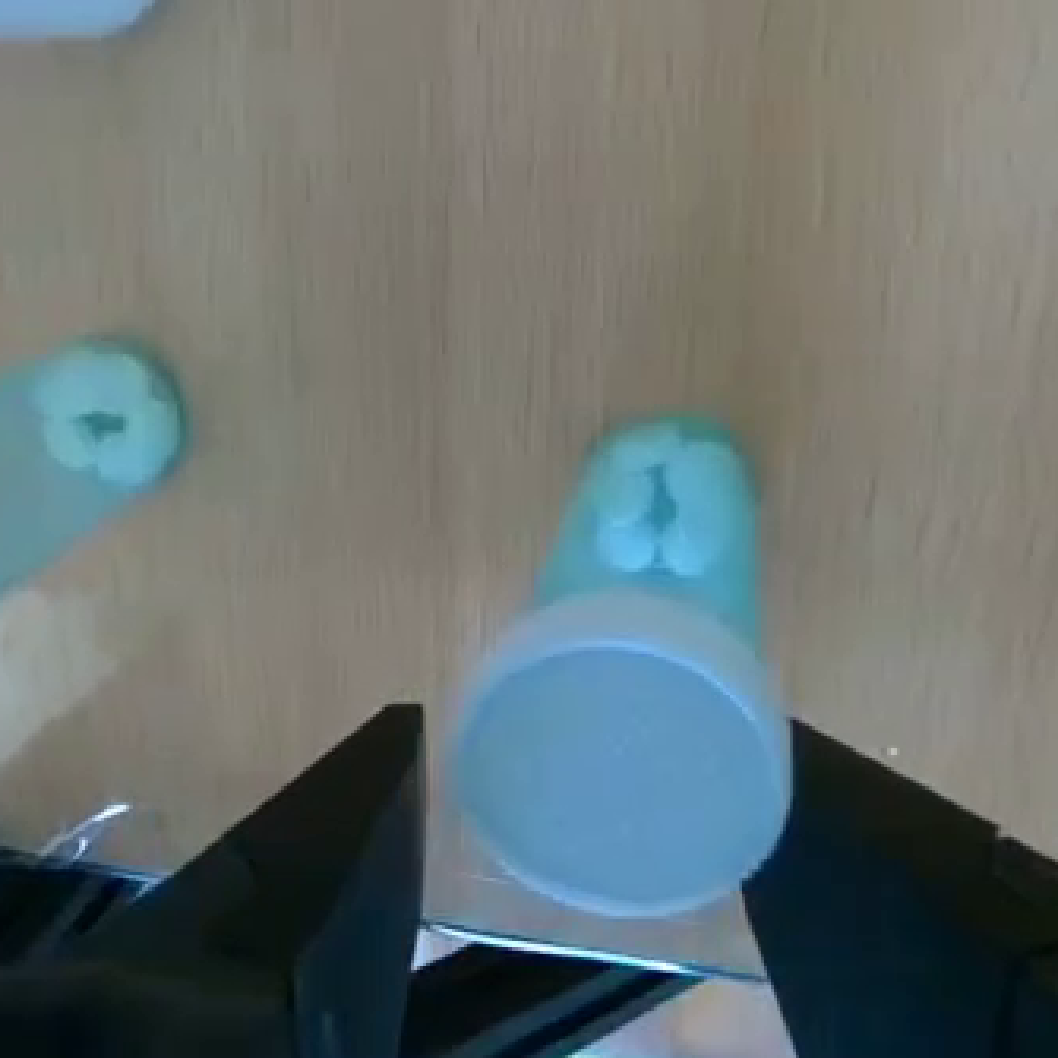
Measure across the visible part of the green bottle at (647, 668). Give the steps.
Physical size ≈ 2.4 cm
Edges: (463, 696), (763, 652)
Apparent size = √((763 − 463)² + (696 − 652)²) = 303 px
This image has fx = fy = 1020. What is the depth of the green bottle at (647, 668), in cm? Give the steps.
Distance = focal length × physical size / apparent size = 1020 × 2.4 / 303 = 8.1 cm
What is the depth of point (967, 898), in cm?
6.6
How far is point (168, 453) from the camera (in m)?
0.14
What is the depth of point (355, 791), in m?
0.08
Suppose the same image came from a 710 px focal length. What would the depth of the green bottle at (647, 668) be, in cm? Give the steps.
Distance = focal length × physical size / apparent size = 710 × 2.4 / 303 = 5.6 cm
